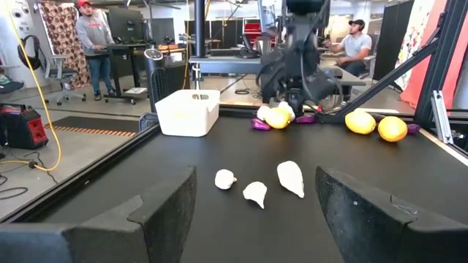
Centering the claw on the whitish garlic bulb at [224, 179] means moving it 3.0 cm left and 15.5 cm down.
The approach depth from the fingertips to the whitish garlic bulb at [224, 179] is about 25.6 cm.
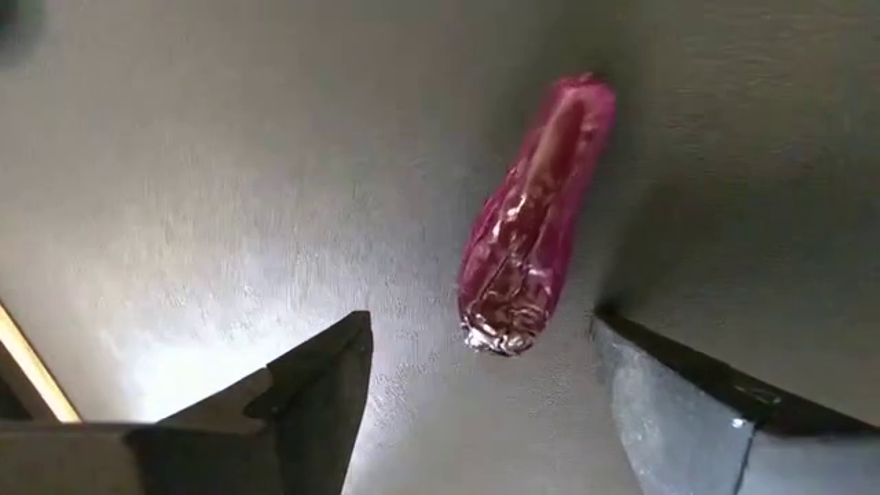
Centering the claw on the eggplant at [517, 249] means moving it 0.4 cm right and 2.7 cm up.
